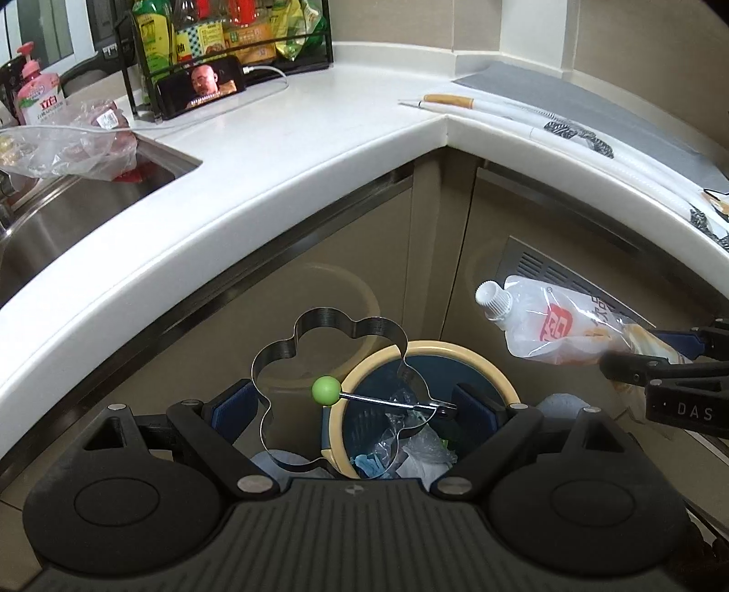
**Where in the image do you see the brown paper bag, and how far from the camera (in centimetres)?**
not found

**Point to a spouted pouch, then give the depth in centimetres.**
<547, 326>, 17.6 centimeters

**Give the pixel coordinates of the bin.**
<497, 371>

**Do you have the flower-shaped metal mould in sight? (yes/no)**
yes

